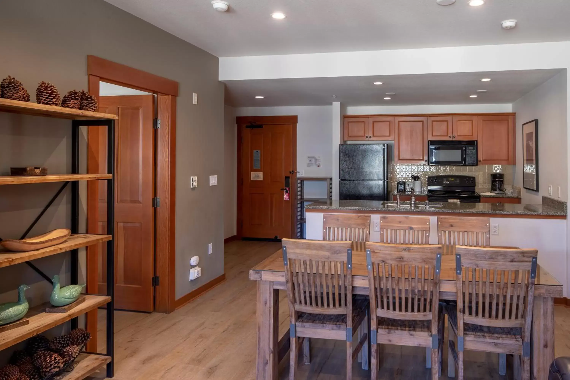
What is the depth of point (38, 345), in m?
2.48
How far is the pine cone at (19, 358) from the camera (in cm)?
239.3
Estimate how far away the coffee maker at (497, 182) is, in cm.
654.7
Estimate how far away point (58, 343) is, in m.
2.51
